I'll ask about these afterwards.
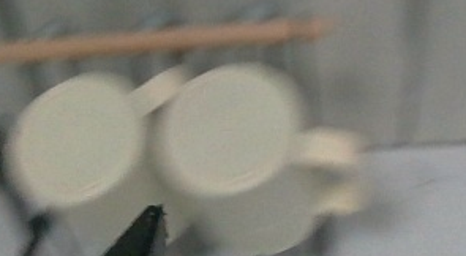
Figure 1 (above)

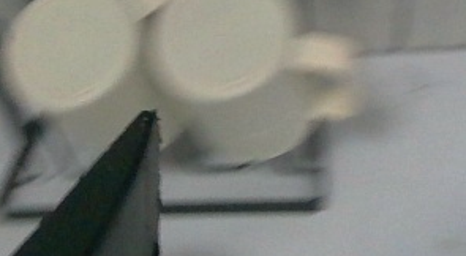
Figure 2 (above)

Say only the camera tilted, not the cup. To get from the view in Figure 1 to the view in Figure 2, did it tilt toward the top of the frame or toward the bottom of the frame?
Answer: Toward the bottom of the frame
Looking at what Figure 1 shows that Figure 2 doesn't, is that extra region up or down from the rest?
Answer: Up
